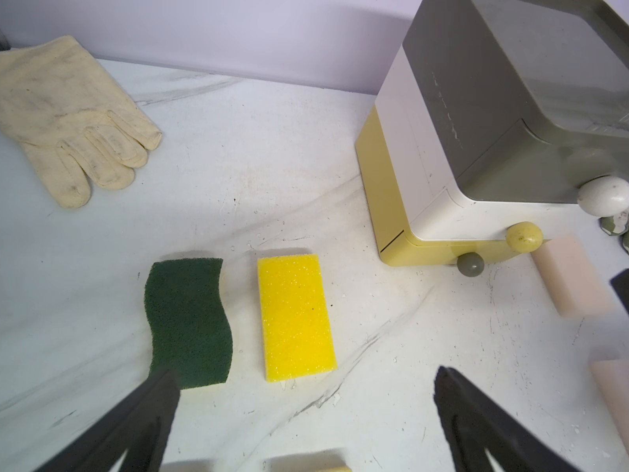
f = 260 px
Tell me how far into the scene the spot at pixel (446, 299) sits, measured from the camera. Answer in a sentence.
The camera's distance to the spot at pixel (446, 299) comes out to 34.3 cm.
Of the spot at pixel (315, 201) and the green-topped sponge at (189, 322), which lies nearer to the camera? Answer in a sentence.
Between the spot at pixel (315, 201) and the green-topped sponge at (189, 322), the lens is nearest to the green-topped sponge at (189, 322).
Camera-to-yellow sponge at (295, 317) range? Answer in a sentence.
The distance between the lens and the yellow sponge at (295, 317) is 27.2 cm.
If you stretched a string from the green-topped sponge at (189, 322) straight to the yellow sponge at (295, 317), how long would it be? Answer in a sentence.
The actual distance between the green-topped sponge at (189, 322) and the yellow sponge at (295, 317) is close to 10.0 cm.
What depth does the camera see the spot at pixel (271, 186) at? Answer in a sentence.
In this image, the depth of the spot at pixel (271, 186) is roughly 35.4 cm.
